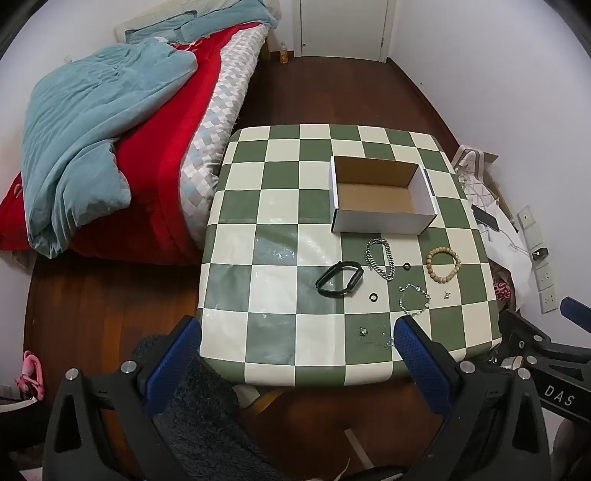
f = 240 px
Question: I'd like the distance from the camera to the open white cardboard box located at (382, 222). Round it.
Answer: Close to 38 centimeters.

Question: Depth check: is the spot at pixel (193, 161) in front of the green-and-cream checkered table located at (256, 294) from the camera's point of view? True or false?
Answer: false

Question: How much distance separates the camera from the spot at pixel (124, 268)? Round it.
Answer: It's about 87 centimeters away.

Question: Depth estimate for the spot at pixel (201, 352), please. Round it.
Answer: Depth: 32 centimeters.

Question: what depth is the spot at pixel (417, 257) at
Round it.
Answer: About 39 centimeters.

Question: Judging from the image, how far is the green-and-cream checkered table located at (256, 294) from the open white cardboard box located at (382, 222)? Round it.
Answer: Around 24 centimeters, point to point.

